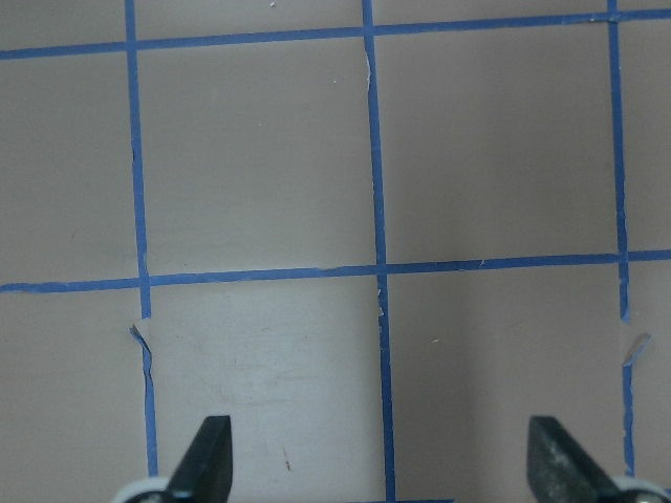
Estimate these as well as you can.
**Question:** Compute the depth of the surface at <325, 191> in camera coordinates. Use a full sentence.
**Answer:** The distance from the camera to the surface at <325, 191> is 48.6 centimetres.

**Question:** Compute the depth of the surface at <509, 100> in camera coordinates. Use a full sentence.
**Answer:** The distance from the camera to the surface at <509, 100> is 48.2 centimetres.

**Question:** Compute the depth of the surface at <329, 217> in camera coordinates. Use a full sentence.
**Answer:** The distance from the camera to the surface at <329, 217> is 48.7 centimetres.

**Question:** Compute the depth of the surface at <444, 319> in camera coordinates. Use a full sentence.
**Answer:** The distance from the camera to the surface at <444, 319> is 48.7 centimetres.

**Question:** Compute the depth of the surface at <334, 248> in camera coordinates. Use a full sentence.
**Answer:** The distance from the camera to the surface at <334, 248> is 48.7 centimetres.

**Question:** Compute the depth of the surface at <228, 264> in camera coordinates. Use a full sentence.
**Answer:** The distance from the camera to the surface at <228, 264> is 48.9 centimetres.

